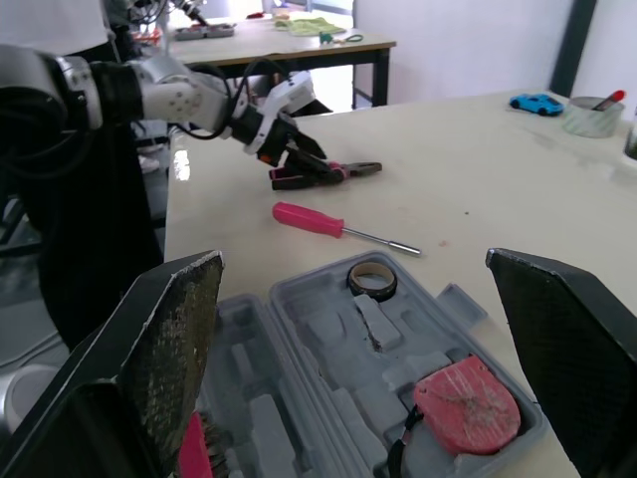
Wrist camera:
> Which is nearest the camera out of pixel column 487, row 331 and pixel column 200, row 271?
pixel column 200, row 271
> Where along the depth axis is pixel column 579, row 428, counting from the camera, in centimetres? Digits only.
6.7
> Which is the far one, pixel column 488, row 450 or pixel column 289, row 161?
pixel column 289, row 161
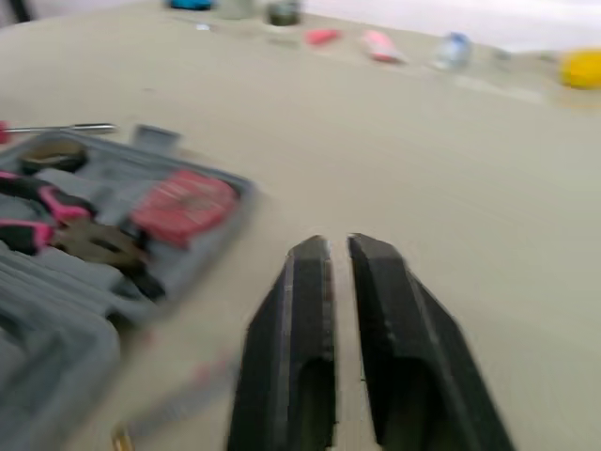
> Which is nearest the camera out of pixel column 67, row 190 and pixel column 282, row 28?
pixel column 67, row 190
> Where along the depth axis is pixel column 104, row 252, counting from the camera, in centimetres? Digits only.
19.0
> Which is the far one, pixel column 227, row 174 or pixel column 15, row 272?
pixel column 227, row 174
